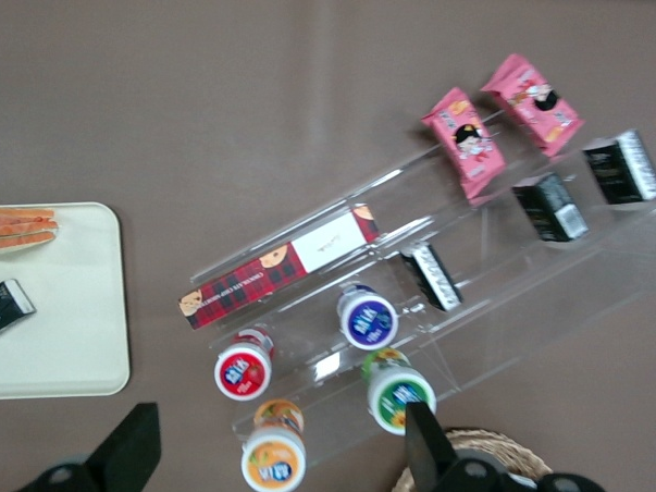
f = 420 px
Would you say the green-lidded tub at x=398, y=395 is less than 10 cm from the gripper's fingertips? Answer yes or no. No.
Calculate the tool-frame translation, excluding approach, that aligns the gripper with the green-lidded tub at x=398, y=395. 8.2 cm right and 8.5 cm down.
